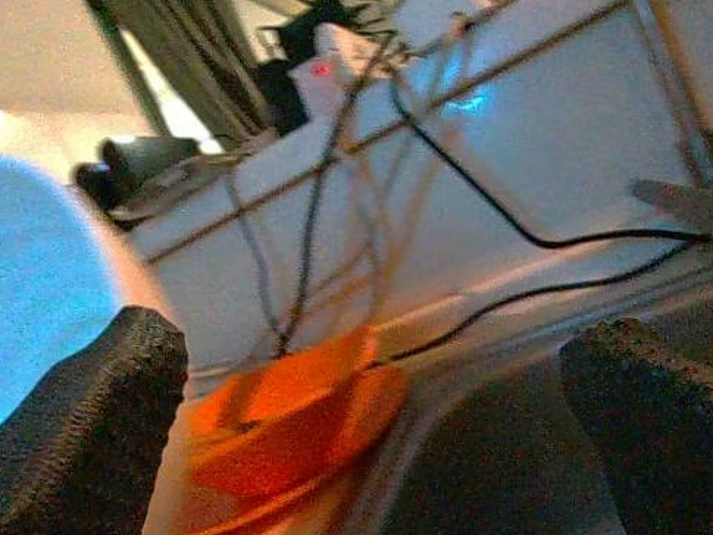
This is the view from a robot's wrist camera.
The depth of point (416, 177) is 53.1 cm.
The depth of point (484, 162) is 50.8 cm.
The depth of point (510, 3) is 45.6 cm.
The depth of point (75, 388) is 7.3 cm.
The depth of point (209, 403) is 49.7 cm.
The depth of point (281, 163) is 54.9 cm.
